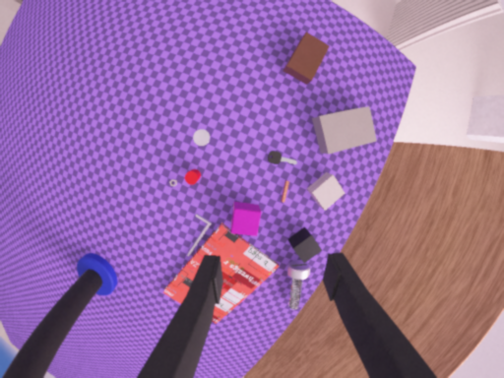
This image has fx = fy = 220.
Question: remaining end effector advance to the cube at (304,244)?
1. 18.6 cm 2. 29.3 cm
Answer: 1. 18.6 cm

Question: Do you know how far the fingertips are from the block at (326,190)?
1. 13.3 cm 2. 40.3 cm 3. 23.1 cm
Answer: 3. 23.1 cm

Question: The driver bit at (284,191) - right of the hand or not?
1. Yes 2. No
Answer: 1. Yes

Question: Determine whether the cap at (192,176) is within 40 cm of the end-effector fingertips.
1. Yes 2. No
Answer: 1. Yes

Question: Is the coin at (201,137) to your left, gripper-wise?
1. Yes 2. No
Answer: 1. Yes

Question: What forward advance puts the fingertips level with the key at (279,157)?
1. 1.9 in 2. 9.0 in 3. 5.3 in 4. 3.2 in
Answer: 2. 9.0 in

